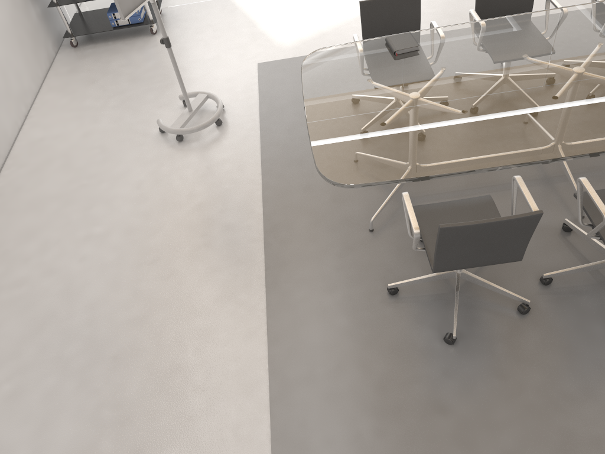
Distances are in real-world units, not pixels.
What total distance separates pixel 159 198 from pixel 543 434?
2729 millimetres

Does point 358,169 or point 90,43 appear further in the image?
point 90,43

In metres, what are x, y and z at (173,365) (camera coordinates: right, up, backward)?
(-0.69, -0.73, -2.79)

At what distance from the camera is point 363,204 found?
339cm

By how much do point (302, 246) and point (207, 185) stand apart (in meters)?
0.94

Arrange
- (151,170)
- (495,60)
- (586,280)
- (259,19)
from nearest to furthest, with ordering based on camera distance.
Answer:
(586,280) < (495,60) < (151,170) < (259,19)

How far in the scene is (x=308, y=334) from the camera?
2801 mm

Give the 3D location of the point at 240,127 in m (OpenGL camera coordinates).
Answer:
(-0.49, 0.78, -4.14)

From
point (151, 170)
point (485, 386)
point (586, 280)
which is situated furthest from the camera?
point (151, 170)

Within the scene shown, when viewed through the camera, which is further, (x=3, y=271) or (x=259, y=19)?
(x=259, y=19)

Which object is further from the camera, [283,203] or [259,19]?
[259,19]

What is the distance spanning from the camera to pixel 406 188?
3441 millimetres

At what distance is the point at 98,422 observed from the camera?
262cm

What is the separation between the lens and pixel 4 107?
436 cm

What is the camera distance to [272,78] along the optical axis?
455cm

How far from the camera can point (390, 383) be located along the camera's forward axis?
2.56 metres

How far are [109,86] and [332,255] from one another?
2.99 meters

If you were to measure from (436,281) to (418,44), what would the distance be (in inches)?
56.7

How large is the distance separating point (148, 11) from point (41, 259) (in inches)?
118

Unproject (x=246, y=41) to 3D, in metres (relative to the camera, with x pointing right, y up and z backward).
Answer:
(-0.54, 1.79, -5.07)

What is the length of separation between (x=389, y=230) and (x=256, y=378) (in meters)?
1.20

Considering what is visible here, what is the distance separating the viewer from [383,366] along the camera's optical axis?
8.60ft

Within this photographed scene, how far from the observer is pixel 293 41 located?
495cm
